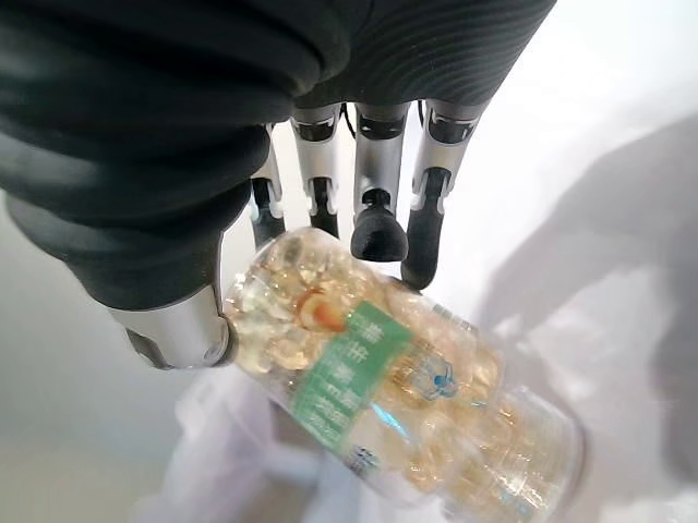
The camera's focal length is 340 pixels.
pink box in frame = 0.
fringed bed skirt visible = 0.
